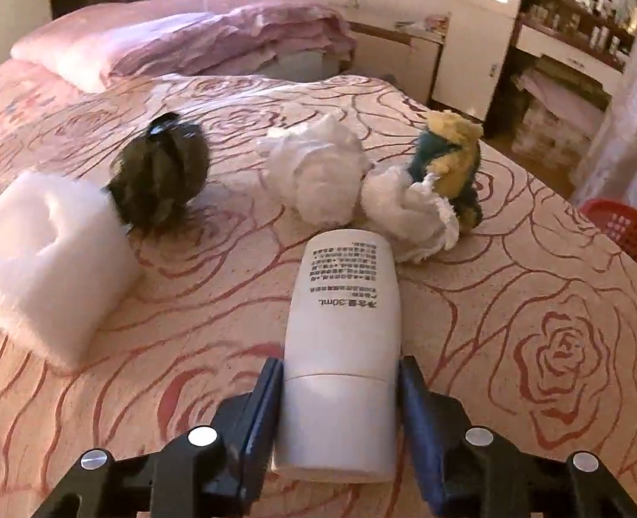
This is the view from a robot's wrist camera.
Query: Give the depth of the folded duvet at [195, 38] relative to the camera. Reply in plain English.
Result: I'd say 0.692 metres.
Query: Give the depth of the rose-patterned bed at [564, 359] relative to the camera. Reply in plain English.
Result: I'd say 0.141 metres.
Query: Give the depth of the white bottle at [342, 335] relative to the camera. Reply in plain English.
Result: I'd say 0.118 metres.
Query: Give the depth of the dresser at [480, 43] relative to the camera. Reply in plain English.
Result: I'd say 1.279 metres.
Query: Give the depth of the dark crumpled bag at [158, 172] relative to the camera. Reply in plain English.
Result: I'd say 0.147 metres.
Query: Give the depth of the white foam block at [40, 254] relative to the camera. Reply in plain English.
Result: I'd say 0.105 metres.
